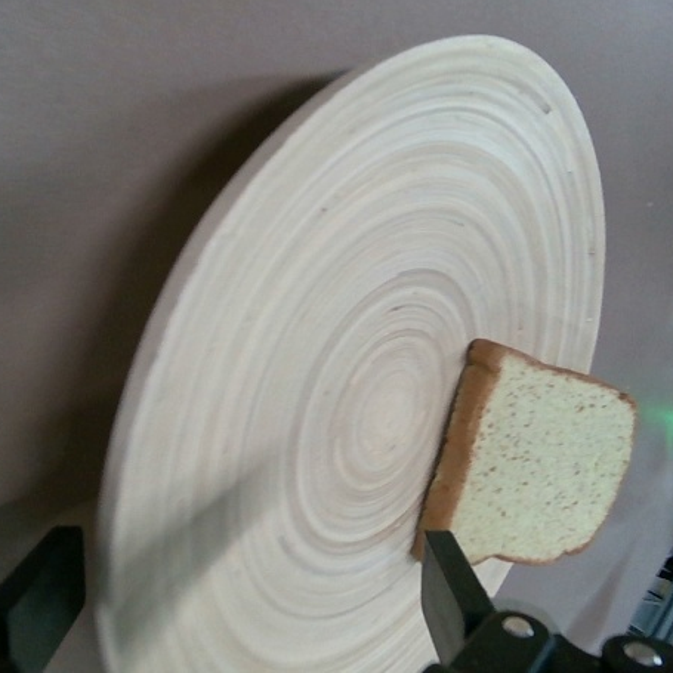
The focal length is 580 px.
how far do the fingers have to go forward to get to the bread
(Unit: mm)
136 mm.
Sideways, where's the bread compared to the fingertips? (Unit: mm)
137 mm to the right.
